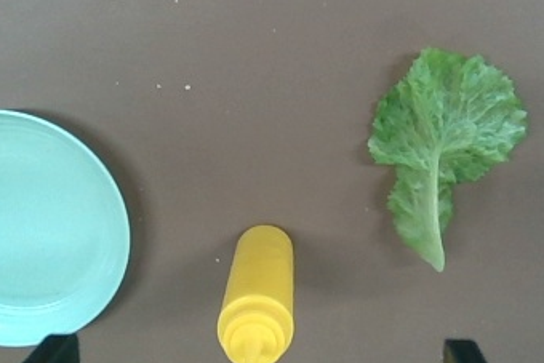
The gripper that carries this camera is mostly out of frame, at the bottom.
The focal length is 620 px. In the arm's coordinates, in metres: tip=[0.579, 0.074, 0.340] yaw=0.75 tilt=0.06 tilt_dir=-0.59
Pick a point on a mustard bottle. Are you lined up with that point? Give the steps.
Mustard bottle: pixel (256, 317)
Where the gripper would land: (285, 130)
Gap right in the image ≈ -0.017 m
Gap up in the image ≈ -0.087 m
Image right, in the arm's axes = (cos(yaw), sin(yaw)) = (cos(0.75), sin(0.75)) = (0.732, 0.682)
Image up, in the arm's axes = (-sin(yaw), cos(yaw)) = (-0.682, 0.732)
Move = gap right · image right + gap up · image up = -0.017 · (0.732, 0.682) + (-0.087) · (-0.682, 0.732) = (0.047, -0.075) m
New position = tip + move = (0.579, 0.074) + (0.047, -0.075) = (0.626, -0.001) m
Distance to move = √(0.047² + (-0.075)²) = 0.089 m
Lined up (within 0.02 m)? 0.089 ≥ 0.02, so no
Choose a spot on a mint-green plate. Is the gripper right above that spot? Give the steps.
Mint-green plate: pixel (4, 224)
Where the gripper would land: (285, 130)
Gap right in the image ≈ -0.233 m
Gap up in the image ≈ -0.075 m
Image right, in the arm's axes = (cos(yaw), sin(yaw)) = (cos(0.75), sin(0.75)) = (0.732, 0.682)
Image up, in the arm's axes = (-sin(yaw), cos(yaw)) = (-0.682, 0.732)
Move = gap right · image right + gap up · image up = -0.233 · (0.732, 0.682) + (-0.075) · (-0.682, 0.732) = (-0.119, -0.214) m
New position = tip + move = (0.579, 0.074) + (-0.119, -0.214) = (0.460, -0.140) m
Distance to move = √((-0.119)² + (-0.214)²) = 0.245 m
Lined up (within 0.02 m)? 0.245 ≥ 0.02, so no
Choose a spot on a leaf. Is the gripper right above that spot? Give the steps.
Leaf: pixel (448, 123)
Where the gripper would land: (285, 130)
Gap right in the image ≈ 0.128 m
Gap up in the image ≈ 0.007 m
Image right, in the arm's axes = (cos(yaw), sin(yaw)) = (cos(0.75), sin(0.75)) = (0.732, 0.682)
Image up, in the arm's axes = (-sin(yaw), cos(yaw)) = (-0.682, 0.732)
Move = gap right · image right + gap up · image up = 0.128 · (0.732, 0.682) + 0.007 · (-0.682, 0.732) = (0.089, 0.092) m
New position = tip + move = (0.579, 0.074) + (0.089, 0.092) = (0.668, 0.166) m
Distance to move = √(0.089² + 0.092²) = 0.128 m
Lined up (within 0.02 m)? 0.128 ≥ 0.02, so no
